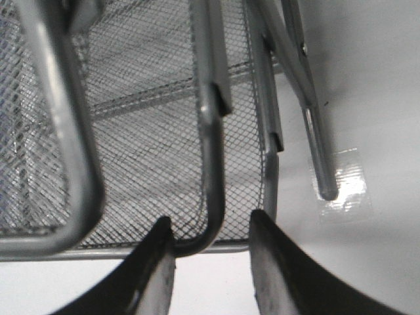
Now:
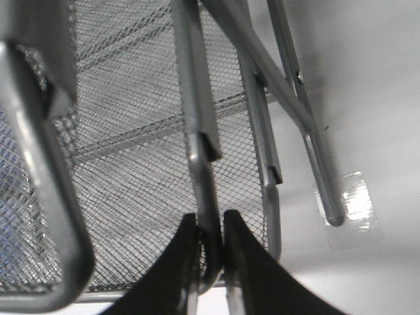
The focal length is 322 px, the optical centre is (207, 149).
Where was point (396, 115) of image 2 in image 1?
[396, 93]
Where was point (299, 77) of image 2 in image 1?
[304, 48]
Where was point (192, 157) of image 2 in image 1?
[203, 109]
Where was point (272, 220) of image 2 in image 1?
[271, 187]
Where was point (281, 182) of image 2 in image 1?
[282, 149]
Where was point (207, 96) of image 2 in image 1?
[221, 47]
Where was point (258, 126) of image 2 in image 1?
[263, 92]
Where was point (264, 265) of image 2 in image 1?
on the gripper
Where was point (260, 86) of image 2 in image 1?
[267, 50]
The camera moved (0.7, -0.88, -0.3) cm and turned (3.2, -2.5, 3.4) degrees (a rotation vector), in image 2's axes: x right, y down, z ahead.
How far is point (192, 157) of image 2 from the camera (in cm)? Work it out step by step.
Match in image 1: (203, 109)
Lens distortion: small
Without the rotation = (203, 109) rotated by (-3.2, 2.5, -3.4) degrees = (215, 127)
Disparity in y = 127 - 157 = -30 px
Pixels from centre = 127 - 149 = -22 px
Depth = (focal length * move down - pixels from centre * move ahead) / disparity = (322 * (-0.88) - (-22) * (-0.3)) / (-30) = (-283.36 - 6.6) / (-30) = -289.96 / (-30) = 9.7 cm
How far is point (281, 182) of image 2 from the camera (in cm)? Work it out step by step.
Match in image 1: (282, 149)
Lens distortion: small
Without the rotation = (282, 149) rotated by (-3.2, 2.5, -3.4) degrees = (297, 162)
Disparity in y = 162 - 182 = -20 px
Pixels from centre = 162 - 149 = 13 px
Depth = (focal length * move down - pixels from centre * move ahead) / disparity = (322 * (-0.88) - 13 * (-0.3)) / (-20) = (-283.36 - (-3.9)) / (-20) = -279.46 / (-20) = 14.0 cm
